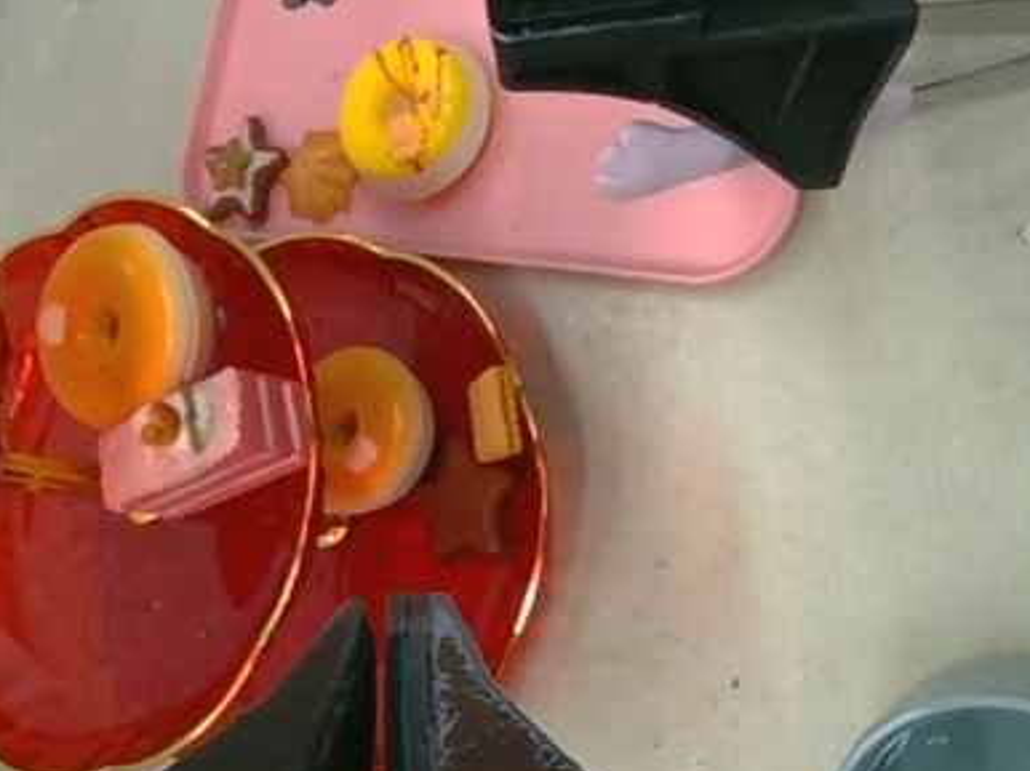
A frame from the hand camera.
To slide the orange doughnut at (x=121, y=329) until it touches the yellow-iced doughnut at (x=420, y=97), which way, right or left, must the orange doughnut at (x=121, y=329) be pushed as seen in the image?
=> Right
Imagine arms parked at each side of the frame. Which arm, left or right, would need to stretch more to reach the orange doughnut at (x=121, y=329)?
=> Right
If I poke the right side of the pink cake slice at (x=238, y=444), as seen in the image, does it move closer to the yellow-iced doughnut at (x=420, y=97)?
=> No
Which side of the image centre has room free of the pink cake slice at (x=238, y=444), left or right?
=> Right
